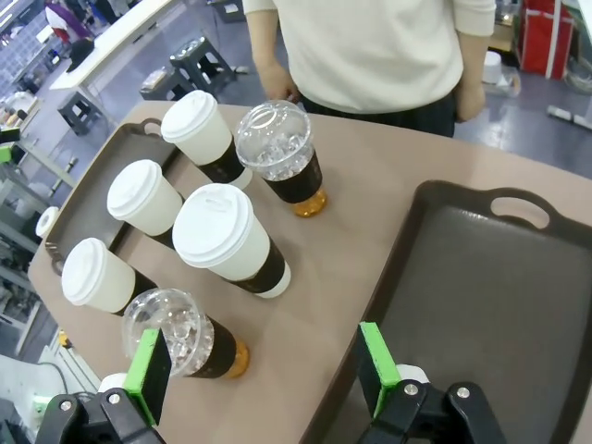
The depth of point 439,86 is 0.53 m.
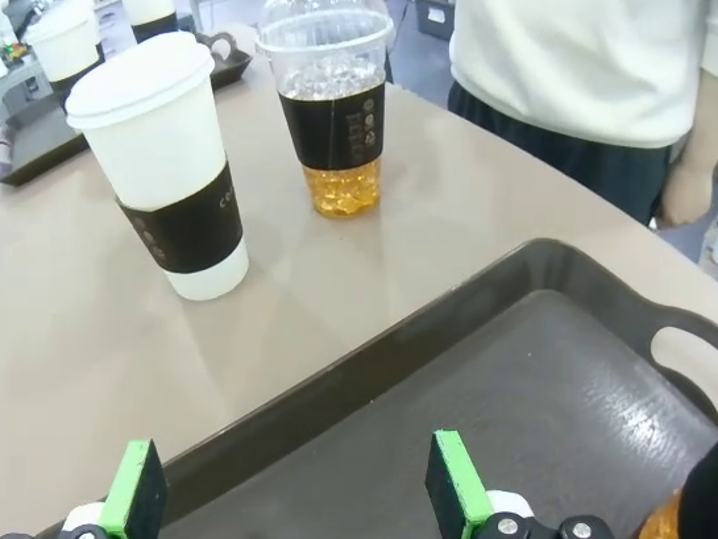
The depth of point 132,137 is 0.22 m.
